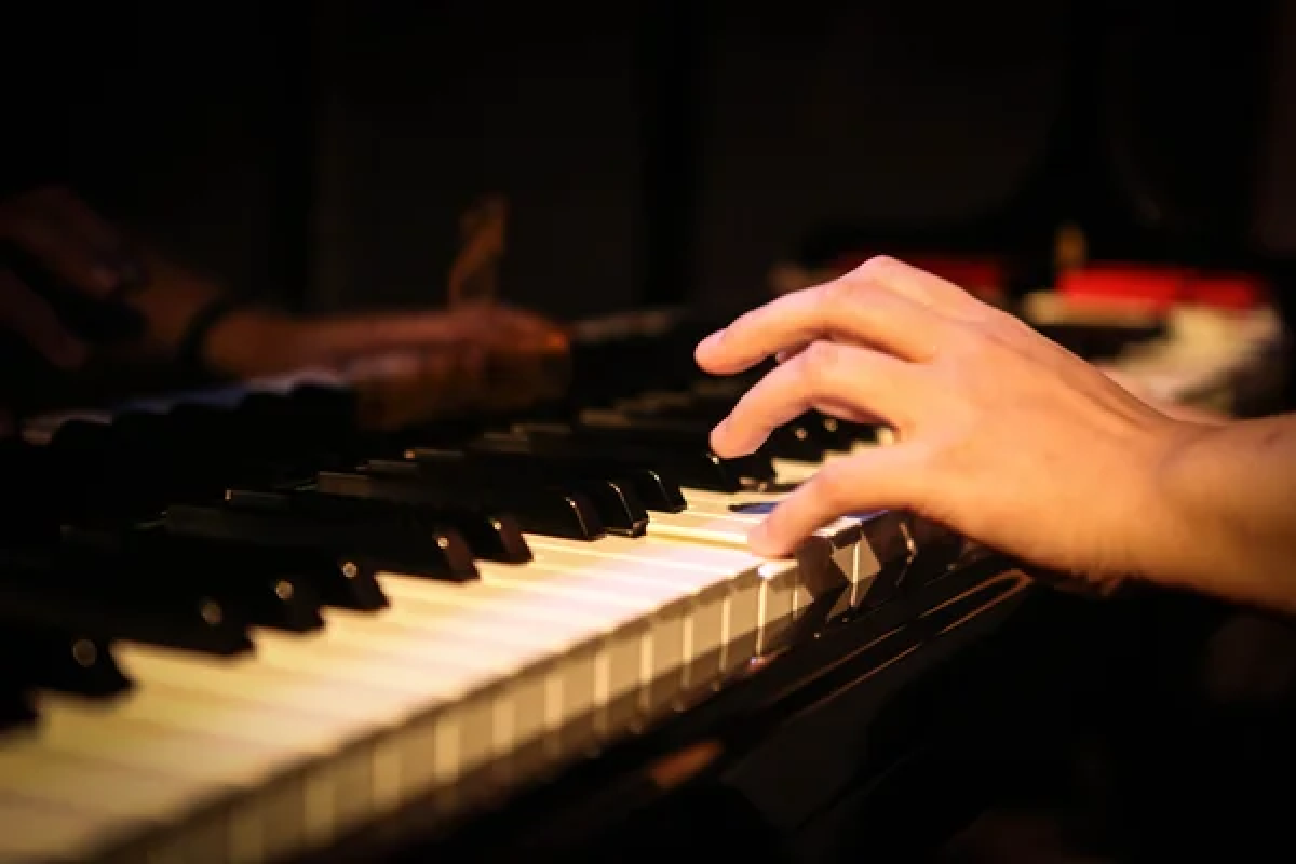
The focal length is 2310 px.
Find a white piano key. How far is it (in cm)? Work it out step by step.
Location: (543, 610)
Edges: (385, 573), (640, 664)
Span in pixels = √((640 − 385)² + (664 − 573)²) = 271 px
Physical span ≈ 5.4 cm
Distance = focal length × physical span / span in pixels = 2310 × 5.4 / 271 = 46.0 cm
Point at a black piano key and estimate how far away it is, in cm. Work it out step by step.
Location: (329, 532)
Edges: (169, 508), (471, 556)
Span in pixels = √((471 − 169)² + (556 − 508)²) = 306 px
Physical span ≈ 6.7 cm
Distance = focal length × physical span / span in pixels = 2310 × 6.7 / 306 = 50.6 cm
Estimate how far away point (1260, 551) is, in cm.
52.7
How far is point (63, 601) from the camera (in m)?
0.45
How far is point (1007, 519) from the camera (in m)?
0.53
